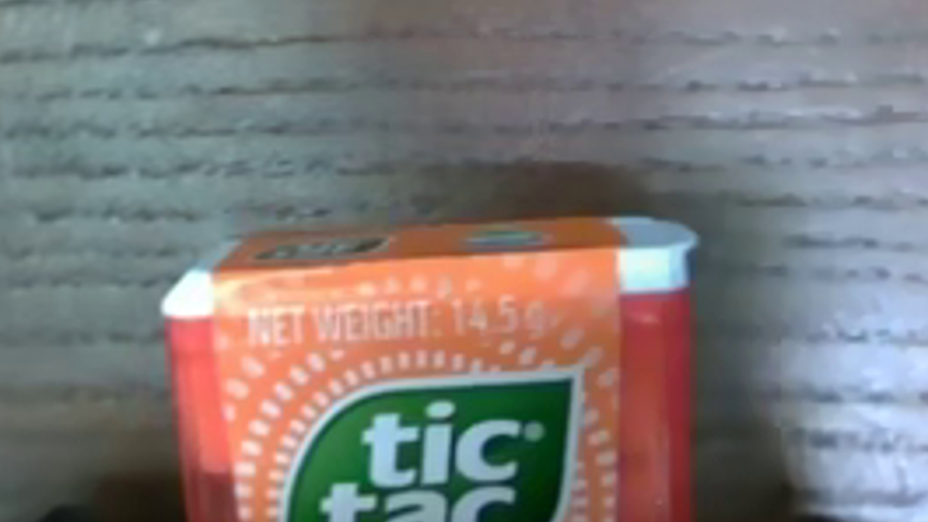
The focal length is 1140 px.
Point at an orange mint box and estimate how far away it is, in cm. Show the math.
Pixel: (432, 373)
Edges: (187, 504), (688, 504)
Size in pixels = 688 - 187 = 501 px
Physical size ≈ 3.7 cm
Depth = focal length × physical size / size in pixels = 1140 × 3.7 / 501 = 8.4 cm
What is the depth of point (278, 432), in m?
0.082
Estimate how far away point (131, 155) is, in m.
0.098
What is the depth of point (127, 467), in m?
0.101
